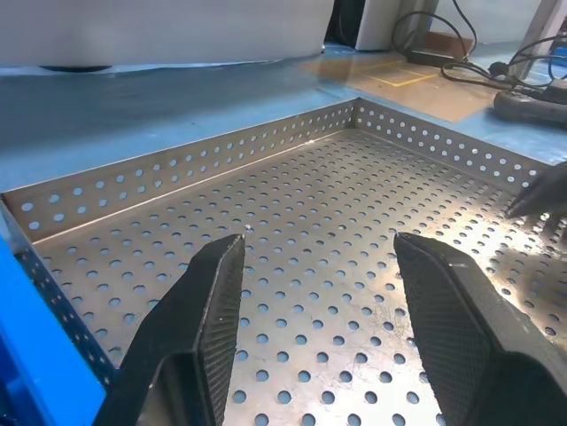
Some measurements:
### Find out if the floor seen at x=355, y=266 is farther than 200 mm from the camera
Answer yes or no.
yes

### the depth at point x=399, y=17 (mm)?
958

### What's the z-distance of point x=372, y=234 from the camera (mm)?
269

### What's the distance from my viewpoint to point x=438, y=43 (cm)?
96.2

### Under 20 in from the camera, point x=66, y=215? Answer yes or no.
yes

